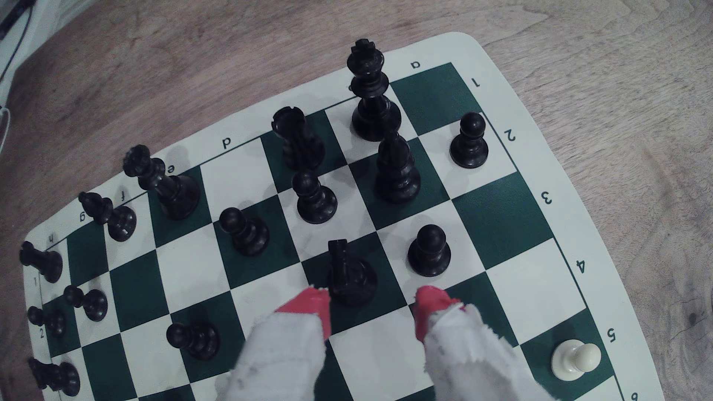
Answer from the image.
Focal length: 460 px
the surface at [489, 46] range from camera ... 24.5 cm
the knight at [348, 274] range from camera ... 18.3 cm
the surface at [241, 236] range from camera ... 20.2 cm
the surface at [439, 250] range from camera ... 17.6 cm
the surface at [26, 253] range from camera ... 19.1 cm
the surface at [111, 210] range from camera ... 20.5 cm
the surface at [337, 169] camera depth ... 22.3 cm
